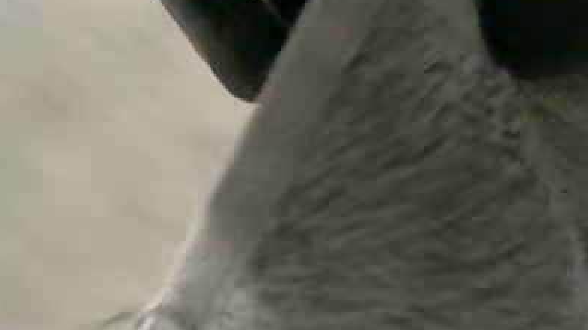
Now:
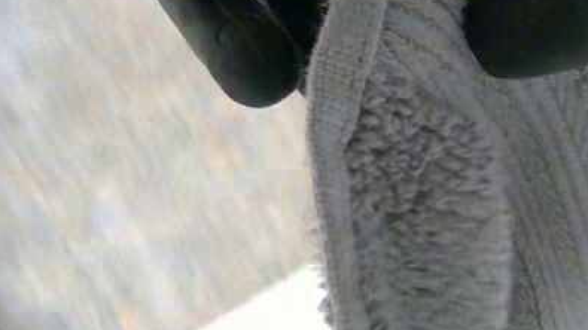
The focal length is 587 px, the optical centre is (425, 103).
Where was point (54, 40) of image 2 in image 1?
[2, 256]
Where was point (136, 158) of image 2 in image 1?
out of view
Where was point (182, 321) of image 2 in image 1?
out of view
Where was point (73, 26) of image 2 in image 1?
[21, 237]
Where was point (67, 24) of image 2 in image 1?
[15, 237]
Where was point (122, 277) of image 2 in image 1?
out of view
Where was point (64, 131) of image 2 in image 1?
out of view
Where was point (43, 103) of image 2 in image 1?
out of view
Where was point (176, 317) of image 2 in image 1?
out of view
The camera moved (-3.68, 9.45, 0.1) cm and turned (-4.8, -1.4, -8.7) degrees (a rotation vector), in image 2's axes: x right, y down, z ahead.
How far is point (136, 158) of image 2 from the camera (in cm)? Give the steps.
In image 1: out of view, so can't triangulate
Depth ~ 56.5 cm
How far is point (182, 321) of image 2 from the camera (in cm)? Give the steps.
In image 1: out of view, so can't triangulate
Depth ~ 59.0 cm
